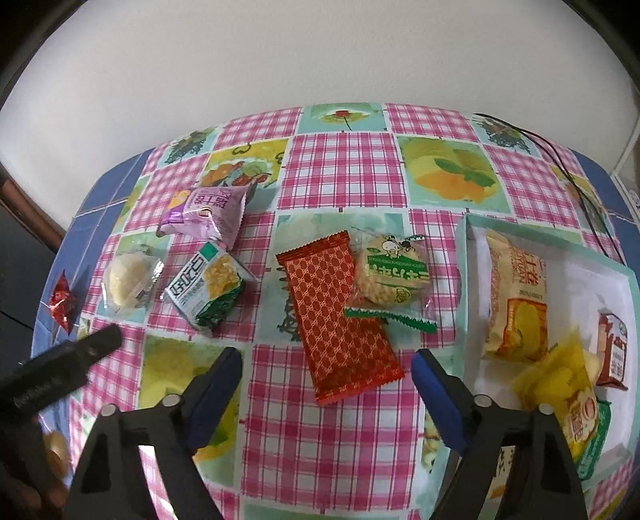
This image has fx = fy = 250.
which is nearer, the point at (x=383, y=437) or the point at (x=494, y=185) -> The point at (x=383, y=437)
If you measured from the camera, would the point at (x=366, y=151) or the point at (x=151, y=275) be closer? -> The point at (x=151, y=275)
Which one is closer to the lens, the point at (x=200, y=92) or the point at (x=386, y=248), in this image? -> The point at (x=386, y=248)
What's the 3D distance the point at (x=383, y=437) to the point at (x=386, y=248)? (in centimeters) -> 13.2 cm
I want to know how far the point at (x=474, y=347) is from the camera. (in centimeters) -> 15.0 cm
